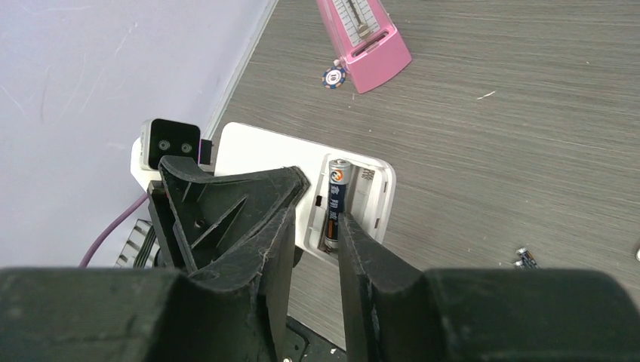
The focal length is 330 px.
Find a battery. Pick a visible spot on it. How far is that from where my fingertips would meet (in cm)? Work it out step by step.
Where the fingertips would meet: at (315, 219), depth ≈ 14.9 cm
Battery: at (339, 165), depth ≈ 14.4 cm
Forward = object depth − fingertip depth = 14.4 − 14.9 = -0.5 cm
Right of the fingertips ≈ 1.1 cm
Down from the fingertips ≈ -2.4 cm
Straight-line distance = √(forward² + right² + down²) = √((-0.5)² + 1.1² + (-2.4)²) = 2.7 cm
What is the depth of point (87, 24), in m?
0.46
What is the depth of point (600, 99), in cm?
37.2
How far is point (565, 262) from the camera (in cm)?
34.2
